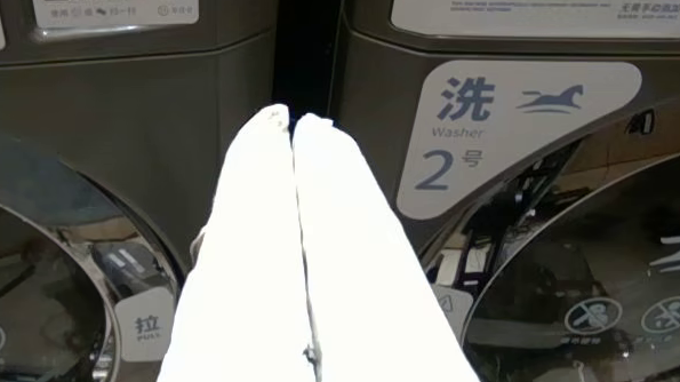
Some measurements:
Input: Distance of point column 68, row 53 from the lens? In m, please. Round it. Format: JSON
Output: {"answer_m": 0.46}
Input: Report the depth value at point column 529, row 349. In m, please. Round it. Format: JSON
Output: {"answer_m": 0.80}
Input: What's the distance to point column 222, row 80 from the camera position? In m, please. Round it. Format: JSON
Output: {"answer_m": 0.51}
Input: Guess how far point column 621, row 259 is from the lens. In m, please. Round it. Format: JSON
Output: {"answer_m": 0.72}
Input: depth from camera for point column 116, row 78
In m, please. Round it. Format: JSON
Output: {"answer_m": 0.48}
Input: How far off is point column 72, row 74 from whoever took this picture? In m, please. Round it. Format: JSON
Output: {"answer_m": 0.47}
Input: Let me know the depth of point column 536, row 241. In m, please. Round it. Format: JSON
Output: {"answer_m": 0.68}
